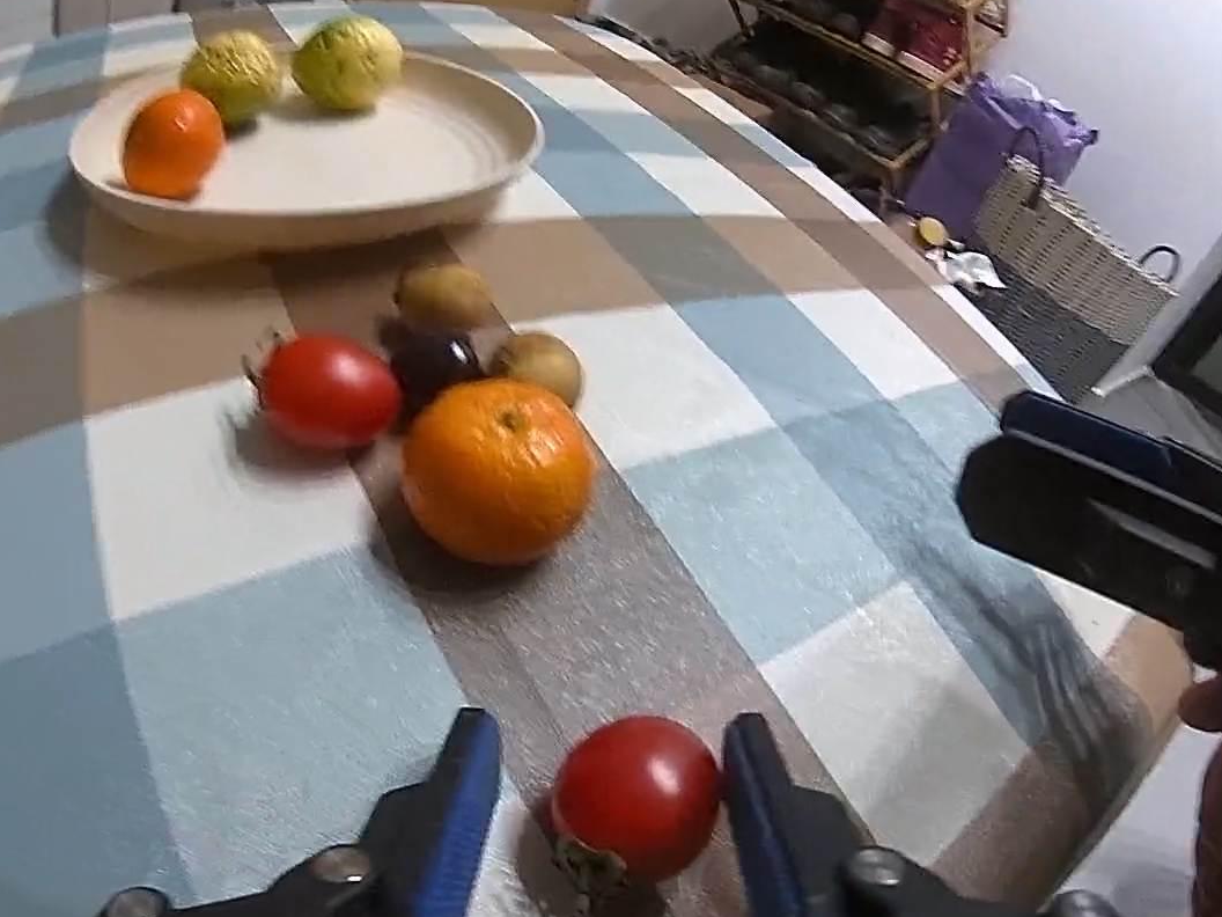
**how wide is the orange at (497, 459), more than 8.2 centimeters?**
no

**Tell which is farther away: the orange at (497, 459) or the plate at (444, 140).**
the plate

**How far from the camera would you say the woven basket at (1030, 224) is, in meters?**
0.865 meters

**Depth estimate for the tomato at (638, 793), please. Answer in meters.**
0.112 meters

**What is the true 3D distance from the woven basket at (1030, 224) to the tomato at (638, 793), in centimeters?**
111.6 centimeters

